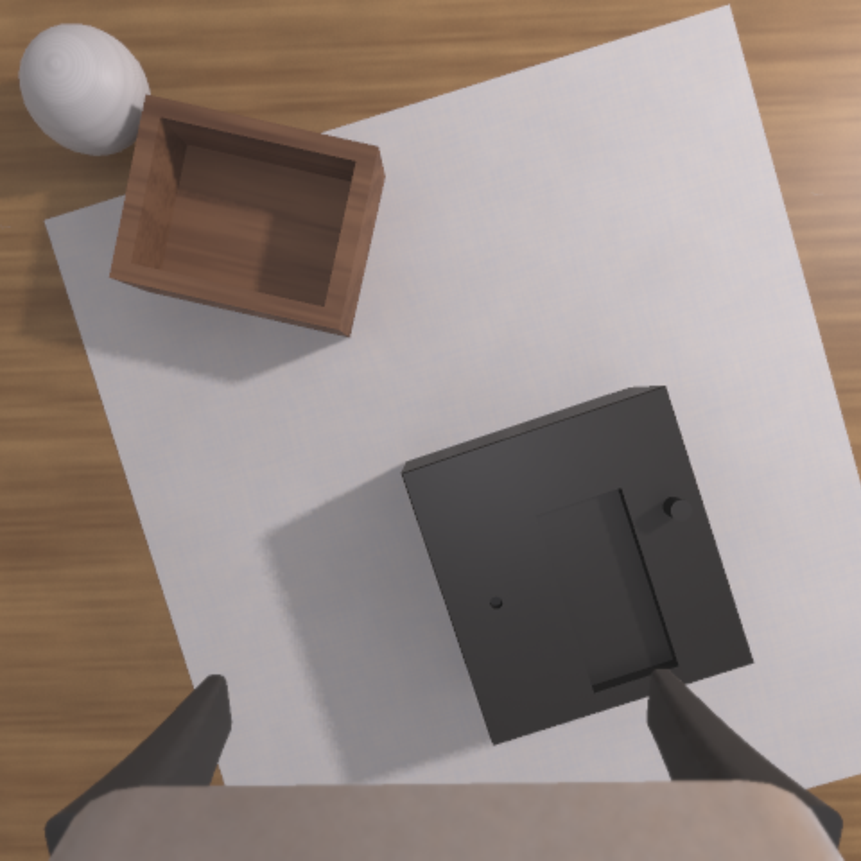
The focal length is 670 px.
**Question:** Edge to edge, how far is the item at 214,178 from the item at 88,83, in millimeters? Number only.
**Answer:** 5

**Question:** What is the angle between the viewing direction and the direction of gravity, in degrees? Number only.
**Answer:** 3

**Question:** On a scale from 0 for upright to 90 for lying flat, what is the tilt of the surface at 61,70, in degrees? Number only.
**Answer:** 81

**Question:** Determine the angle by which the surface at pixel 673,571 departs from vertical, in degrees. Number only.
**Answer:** 90

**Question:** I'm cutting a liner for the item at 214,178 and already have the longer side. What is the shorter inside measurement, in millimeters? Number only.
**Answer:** 51

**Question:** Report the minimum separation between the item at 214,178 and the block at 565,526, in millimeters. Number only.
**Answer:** 54

